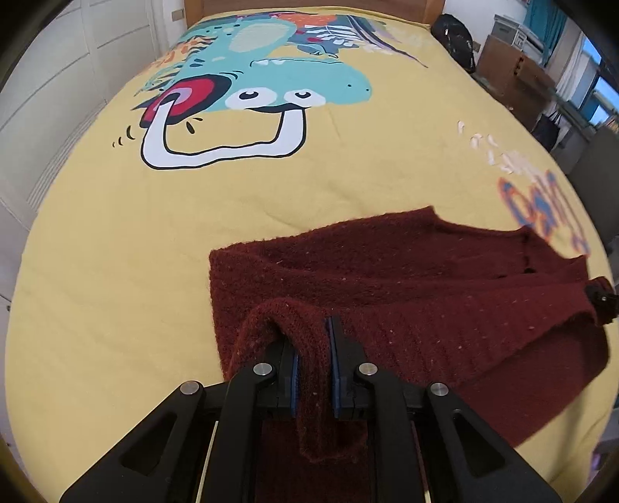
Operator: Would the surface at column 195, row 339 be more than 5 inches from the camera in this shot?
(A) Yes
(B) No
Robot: A
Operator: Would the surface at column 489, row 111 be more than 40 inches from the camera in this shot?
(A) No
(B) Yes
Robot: A
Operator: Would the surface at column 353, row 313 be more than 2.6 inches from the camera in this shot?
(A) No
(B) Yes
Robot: B
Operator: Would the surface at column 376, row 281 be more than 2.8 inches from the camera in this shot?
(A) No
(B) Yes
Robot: B
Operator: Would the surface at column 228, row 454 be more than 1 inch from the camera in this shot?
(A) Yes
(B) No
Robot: A
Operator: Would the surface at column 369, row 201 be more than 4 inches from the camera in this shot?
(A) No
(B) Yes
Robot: B
